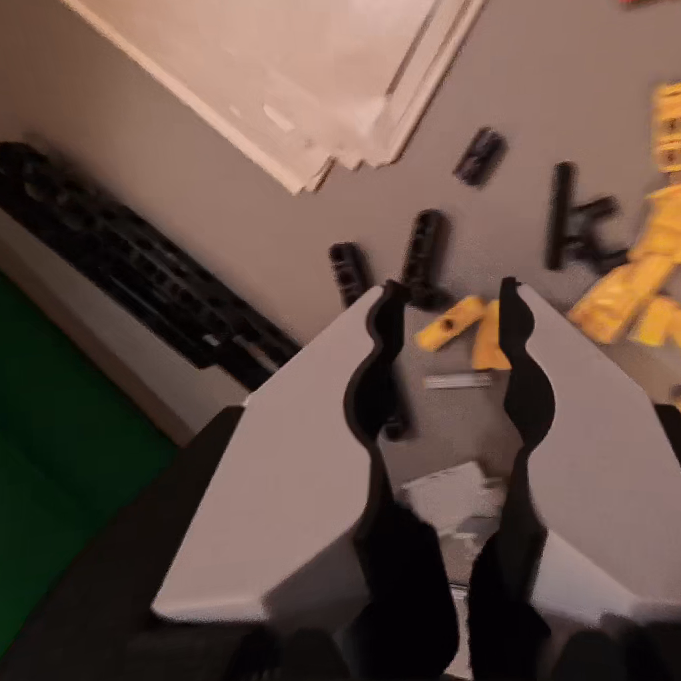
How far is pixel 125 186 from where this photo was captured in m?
0.221

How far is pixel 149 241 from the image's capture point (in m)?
0.211

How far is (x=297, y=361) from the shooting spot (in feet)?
0.364

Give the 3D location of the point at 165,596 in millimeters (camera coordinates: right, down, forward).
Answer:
(-20, 31, 70)

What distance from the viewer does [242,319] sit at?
0.202 metres

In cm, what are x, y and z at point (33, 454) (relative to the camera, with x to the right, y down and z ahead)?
(-9.5, 3.7, 19.9)

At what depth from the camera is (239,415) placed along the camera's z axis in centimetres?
9.9

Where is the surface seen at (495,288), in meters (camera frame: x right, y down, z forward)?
(0.052, -0.017, 0.170)

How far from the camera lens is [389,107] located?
6.62 inches

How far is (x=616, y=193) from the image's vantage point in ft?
0.480

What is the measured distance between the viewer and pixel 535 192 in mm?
157

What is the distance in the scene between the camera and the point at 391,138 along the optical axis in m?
0.170
